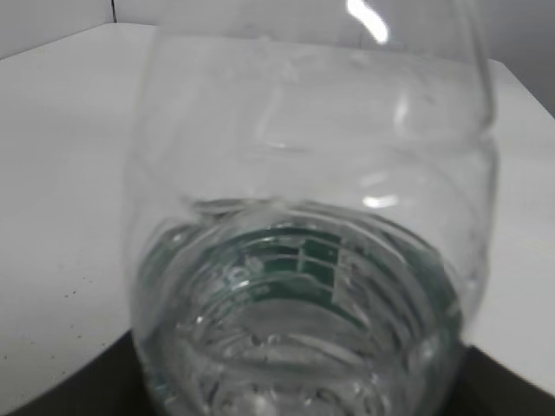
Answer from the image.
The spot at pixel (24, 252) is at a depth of 21.5 cm.
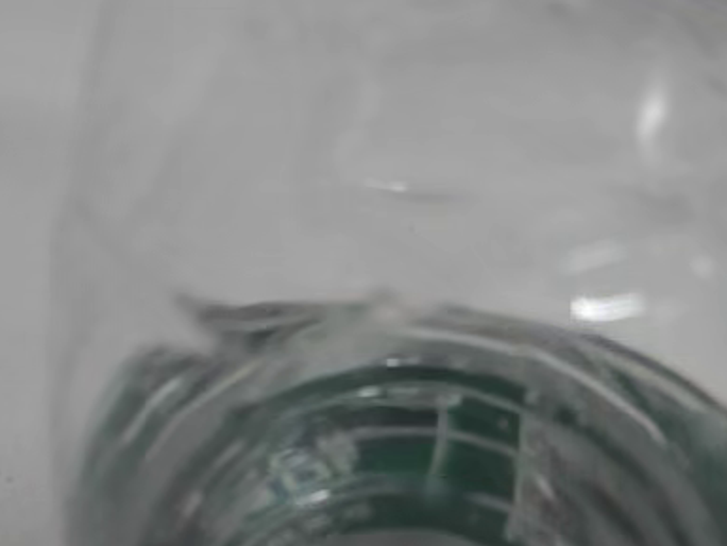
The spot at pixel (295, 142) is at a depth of 36.4 cm.
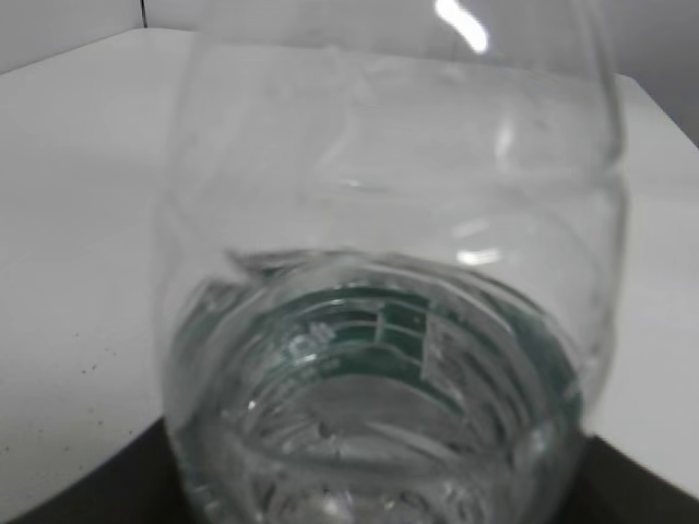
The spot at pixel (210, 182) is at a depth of 32.3 cm.
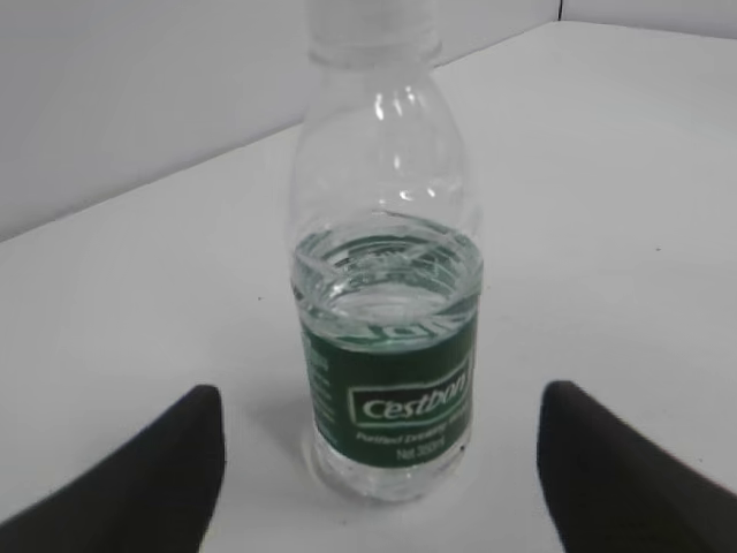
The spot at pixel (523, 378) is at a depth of 25.5 cm.
